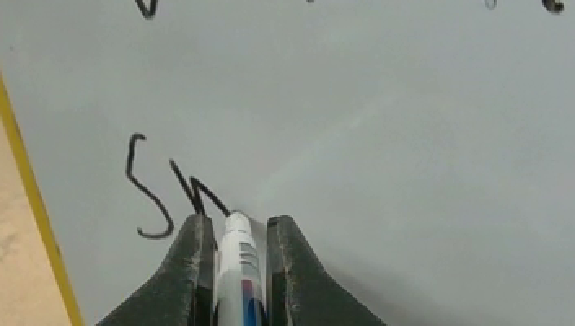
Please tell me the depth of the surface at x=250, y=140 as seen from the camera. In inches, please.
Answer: The camera is 8.0 inches from the surface at x=250, y=140.
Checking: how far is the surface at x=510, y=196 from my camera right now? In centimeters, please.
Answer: Close to 17.7 centimeters.
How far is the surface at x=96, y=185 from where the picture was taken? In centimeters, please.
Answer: Looks like 24.1 centimeters.
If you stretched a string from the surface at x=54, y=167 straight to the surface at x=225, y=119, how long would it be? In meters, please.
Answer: I'd say 0.078 meters.
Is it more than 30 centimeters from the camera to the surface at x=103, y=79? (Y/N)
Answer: N
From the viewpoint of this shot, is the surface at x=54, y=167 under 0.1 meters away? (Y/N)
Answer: N
